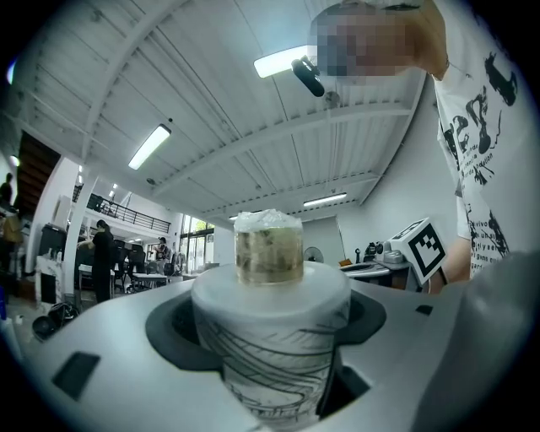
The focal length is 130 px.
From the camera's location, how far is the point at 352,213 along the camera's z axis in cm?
473.4

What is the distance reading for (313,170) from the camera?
2.851 meters

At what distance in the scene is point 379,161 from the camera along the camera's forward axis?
8.162 ft

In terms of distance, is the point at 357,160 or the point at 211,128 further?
the point at 357,160

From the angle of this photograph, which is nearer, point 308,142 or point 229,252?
point 308,142

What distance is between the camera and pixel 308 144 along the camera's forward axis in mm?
2143

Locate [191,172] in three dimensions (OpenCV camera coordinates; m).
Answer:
(-1.573, -0.831, 2.267)

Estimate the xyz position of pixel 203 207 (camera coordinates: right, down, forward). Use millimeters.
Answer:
(-2368, -238, 4243)

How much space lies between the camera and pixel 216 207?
14.415ft

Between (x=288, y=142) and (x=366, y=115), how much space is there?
4.416ft

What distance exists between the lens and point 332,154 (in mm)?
2387

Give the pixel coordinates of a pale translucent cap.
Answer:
(268, 249)

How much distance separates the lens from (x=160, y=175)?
7.955ft

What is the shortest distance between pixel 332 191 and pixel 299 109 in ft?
9.675

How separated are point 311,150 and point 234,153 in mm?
1449

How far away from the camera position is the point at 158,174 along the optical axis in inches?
93.73

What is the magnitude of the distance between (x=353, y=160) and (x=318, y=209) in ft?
9.543

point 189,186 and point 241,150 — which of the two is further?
point 189,186
